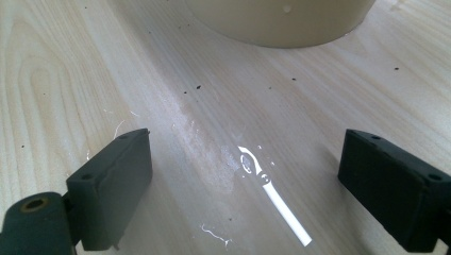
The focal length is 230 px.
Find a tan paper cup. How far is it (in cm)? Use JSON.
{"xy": [271, 23], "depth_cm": 12.4}
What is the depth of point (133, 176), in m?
0.073
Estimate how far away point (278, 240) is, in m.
0.088
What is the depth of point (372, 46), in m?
0.139
